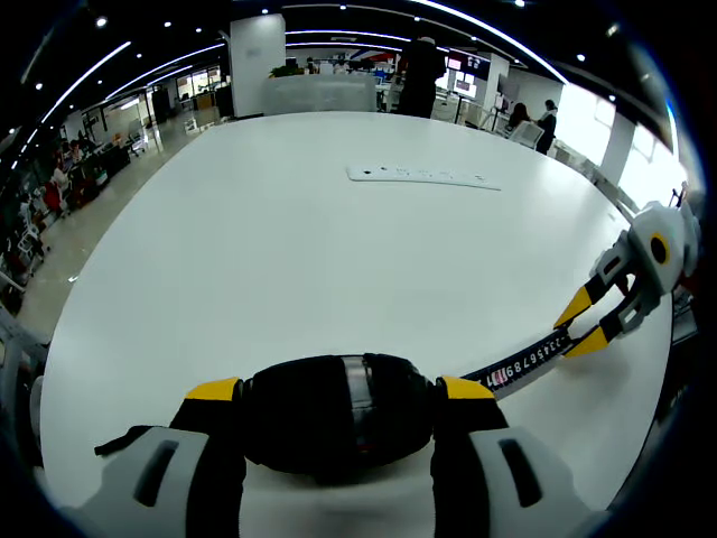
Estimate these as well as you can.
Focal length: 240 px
[INFO] depth excess of pixel column 252, row 122 over the tape measure @ column 336, row 409: 56.8 centimeters
[INFO] pixel column 287, row 182 range from camera: 32.6 centimeters
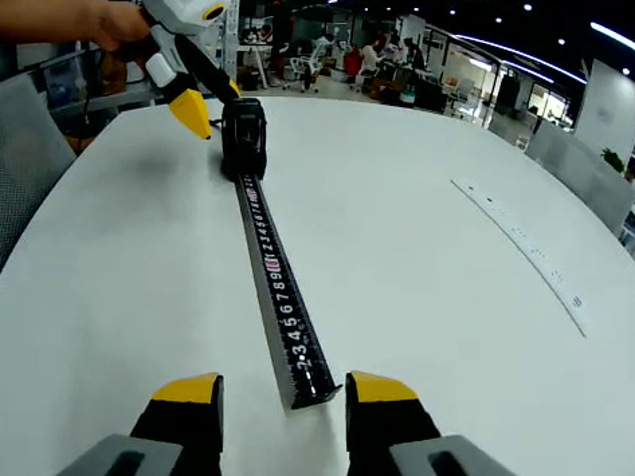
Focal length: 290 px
[INFO] depth excess of the case @ column 246, row 136 over pixel column 296, row 302: 10.3 centimeters
[INFO] pixel column 249, row 114 range from camera: 27.7 centimeters
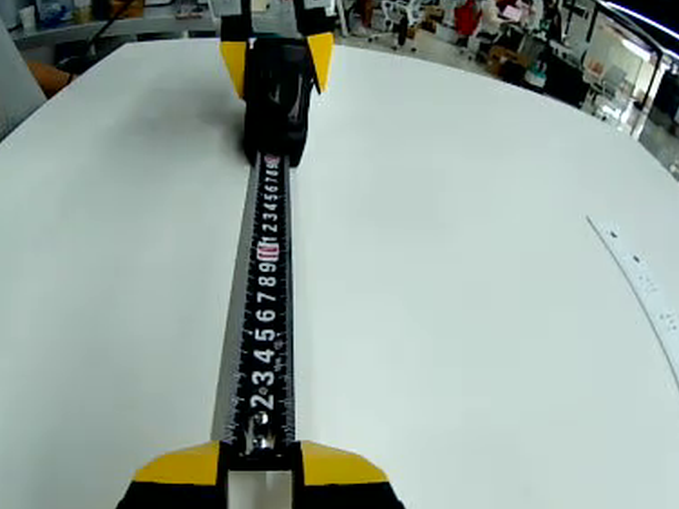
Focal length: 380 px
[INFO] depth excess of pixel column 0, row 113 over pixel column 411, row 285: 5.4 centimeters
[INFO] pixel column 24, row 183 range from camera: 21.3 centimeters
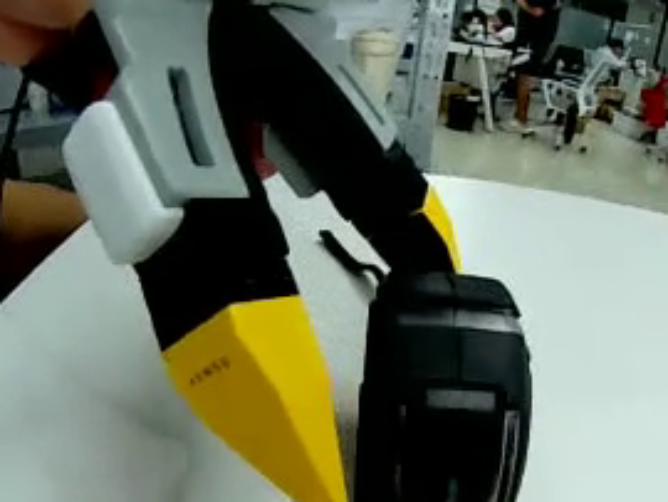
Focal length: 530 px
[INFO] pixel column 525, row 72 range from camera: 408.2 centimeters
